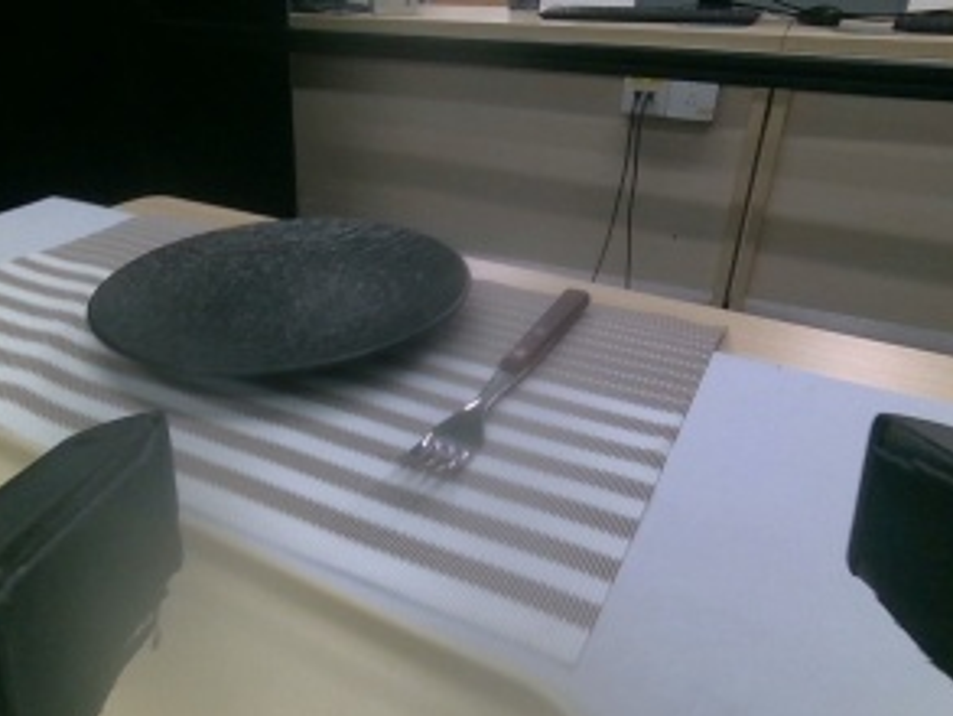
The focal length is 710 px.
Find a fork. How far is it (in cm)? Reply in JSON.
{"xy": [450, 440], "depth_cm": 30.5}
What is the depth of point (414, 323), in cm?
35.7
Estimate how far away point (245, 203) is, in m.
1.33
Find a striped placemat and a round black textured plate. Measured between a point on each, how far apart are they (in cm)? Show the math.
Striped placemat: pixel (492, 545), depth ~ 25.1 cm
Round black textured plate: pixel (284, 297), depth ~ 41.4 cm
Offset across the image ~ 15.6 cm
Depth offset = 41.4 - 25.1 = 16.3 cm
Distance = sqrt(offset across the image**2 + depth offset**2) = sqrt(15.6**2 + 16.3**2) = 22.6 cm
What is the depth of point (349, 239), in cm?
46.8
